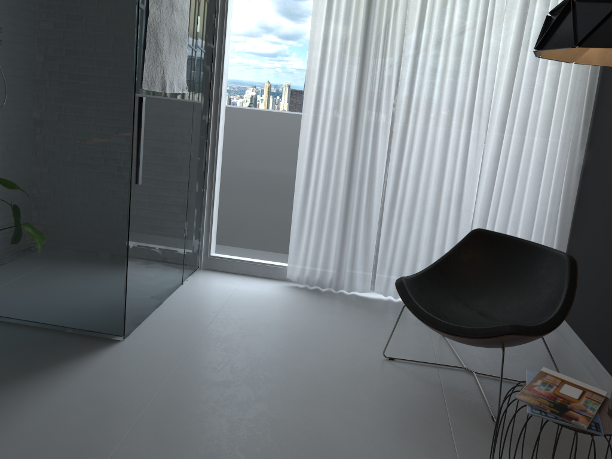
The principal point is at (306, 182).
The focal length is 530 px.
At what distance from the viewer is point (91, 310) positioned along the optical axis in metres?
2.77

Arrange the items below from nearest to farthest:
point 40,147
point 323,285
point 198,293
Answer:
point 40,147, point 198,293, point 323,285

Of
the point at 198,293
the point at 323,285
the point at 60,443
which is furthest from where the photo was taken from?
the point at 323,285

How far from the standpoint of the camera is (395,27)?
3.41m

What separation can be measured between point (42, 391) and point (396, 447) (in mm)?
1518

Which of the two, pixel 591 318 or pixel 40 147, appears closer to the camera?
pixel 40 147

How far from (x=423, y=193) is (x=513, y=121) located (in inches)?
29.0

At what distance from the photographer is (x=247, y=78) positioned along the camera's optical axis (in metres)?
3.73

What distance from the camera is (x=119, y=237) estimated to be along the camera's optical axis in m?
2.68

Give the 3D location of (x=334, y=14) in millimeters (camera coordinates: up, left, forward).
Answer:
(1113, -192, 3490)

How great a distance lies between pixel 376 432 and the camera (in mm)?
2221

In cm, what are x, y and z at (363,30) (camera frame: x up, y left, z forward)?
(99, -38, 344)

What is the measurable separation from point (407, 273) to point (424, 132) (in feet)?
3.25

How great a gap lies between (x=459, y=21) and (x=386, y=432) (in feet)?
8.06

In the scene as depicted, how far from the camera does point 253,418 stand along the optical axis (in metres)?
2.23

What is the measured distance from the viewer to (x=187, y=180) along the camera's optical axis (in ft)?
11.4

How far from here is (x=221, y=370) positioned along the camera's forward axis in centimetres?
258

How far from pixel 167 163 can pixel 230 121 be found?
845 millimetres

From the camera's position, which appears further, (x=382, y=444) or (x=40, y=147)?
(x=40, y=147)

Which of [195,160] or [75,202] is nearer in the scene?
[75,202]

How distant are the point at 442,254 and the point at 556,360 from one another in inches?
36.2

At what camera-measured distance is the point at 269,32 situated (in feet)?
12.0

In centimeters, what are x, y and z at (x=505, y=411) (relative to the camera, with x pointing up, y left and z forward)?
(-79, -68, 181)
